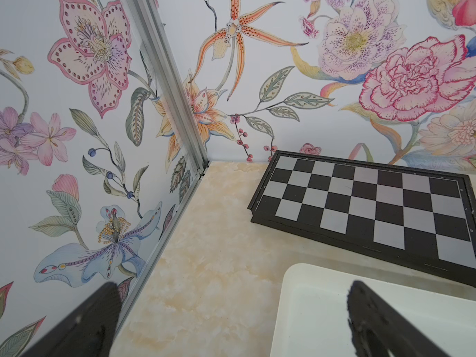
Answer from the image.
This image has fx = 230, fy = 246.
**Give me the side offset to the chessboard at [370, 208], measured from the fingertips. Use cm. Answer in JSON. Count right as positive.**
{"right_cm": 20.7}

**Shift the hand to face the white tray at [445, 320]: how much over and up or down? Use cm. Answer in JSON. Use signs: + is right and up.**
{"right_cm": 24.5, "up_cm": -18.7}

**Tell me whether the jaws would still fall short of the chessboard at [370, 208] once pushed 60 cm along their axis. Answer in JSON.**
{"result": false}

**Would the white tray at [445, 320] remain out ahead of the end effector after it moves 5.9 cm forward? Answer in JSON.**
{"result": true}

